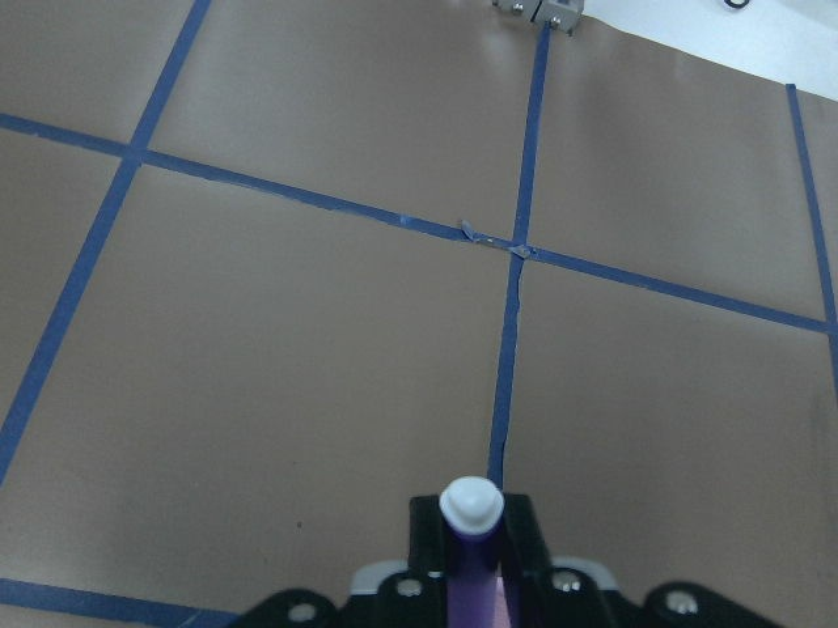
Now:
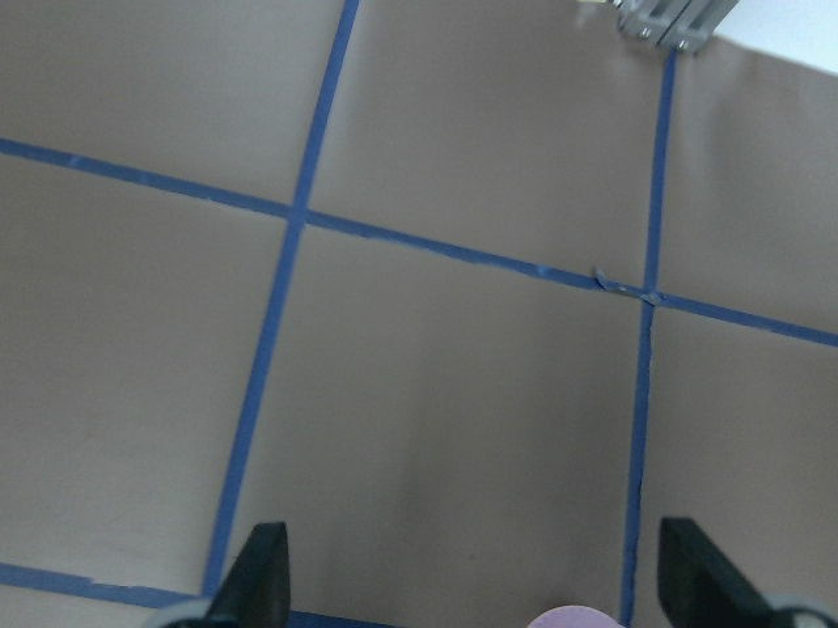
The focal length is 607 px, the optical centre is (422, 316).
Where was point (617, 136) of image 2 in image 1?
[488, 97]
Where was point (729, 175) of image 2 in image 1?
[605, 140]
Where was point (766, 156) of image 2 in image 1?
[642, 125]
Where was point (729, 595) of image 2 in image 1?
on the gripper
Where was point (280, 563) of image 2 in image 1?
on the gripper
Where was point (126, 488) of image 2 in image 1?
out of view
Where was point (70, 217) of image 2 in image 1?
out of view
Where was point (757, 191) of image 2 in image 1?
[634, 156]
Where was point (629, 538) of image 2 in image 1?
hidden
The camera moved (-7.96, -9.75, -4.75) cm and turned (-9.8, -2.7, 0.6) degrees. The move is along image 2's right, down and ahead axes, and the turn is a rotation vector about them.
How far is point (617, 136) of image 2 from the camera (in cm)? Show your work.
Same point in image 1: (488, 97)
Lens distortion: small
Without the rotation = (488, 97) rotated by (9.8, 2.7, -0.6) degrees = (521, -32)
Parallax in y = -32 - 136 = -168 px
Pixels from centre = -32 - 316 = -348 px
Depth = (focal length * move down - pixels from centre * move ahead) / parallax = (607 * (-9.75) - (-348) * (-4.75)) / (-168) = (-5918.25 - 1653) / (-168) = -7571.25 / (-168) = 45.1 cm
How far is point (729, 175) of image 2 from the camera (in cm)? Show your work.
Same point in image 1: (605, 140)
Lens distortion: small
Without the rotation = (605, 140) rotated by (9.8, 2.7, -0.6) degrees = (648, 14)
Parallax in y = 14 - 175 = -161 px
Pixels from centre = 14 - 316 = -302 px
Depth = (focal length * move down - pixels from centre * move ahead) / parallax = (607 * (-9.75) - (-302) * (-4.75)) / (-161) = (-5918.25 - 1434.5) / (-161) = -7352.75 / (-161) = 45.7 cm
